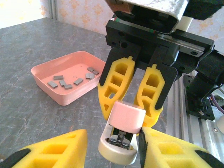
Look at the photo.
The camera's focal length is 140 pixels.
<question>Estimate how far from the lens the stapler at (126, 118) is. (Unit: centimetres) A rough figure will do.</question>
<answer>10cm</answer>
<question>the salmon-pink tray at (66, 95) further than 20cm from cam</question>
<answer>yes</answer>
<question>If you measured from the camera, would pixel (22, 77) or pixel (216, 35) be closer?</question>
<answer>pixel (22, 77)</answer>
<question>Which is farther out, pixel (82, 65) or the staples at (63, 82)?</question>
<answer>pixel (82, 65)</answer>
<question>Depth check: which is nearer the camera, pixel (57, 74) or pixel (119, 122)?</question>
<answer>pixel (119, 122)</answer>
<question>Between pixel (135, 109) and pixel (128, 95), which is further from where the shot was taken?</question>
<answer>pixel (128, 95)</answer>
